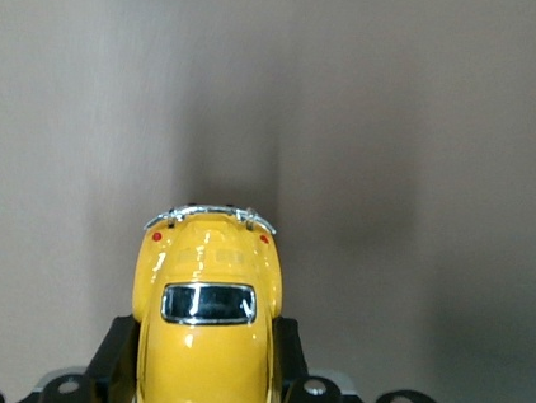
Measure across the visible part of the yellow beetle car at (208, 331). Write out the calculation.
Actual span: about 3.9 cm
Opposite edges: (140, 331), (270, 332)
Span in the image = sqrt((270 - 140)^2 + (332 - 331)^2) = 130 px
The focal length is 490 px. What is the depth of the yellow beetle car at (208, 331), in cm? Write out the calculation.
Depth = focal length * actual span / span in the image = 490 * 3.9 / 130 = 14.7 cm
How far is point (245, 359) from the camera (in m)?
0.144
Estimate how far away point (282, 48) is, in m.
0.195
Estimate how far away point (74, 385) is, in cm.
11.6
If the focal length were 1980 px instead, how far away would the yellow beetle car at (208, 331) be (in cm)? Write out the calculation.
Depth = focal length * actual span / span in the image = 1980 * 3.9 / 130 = 59.4 cm
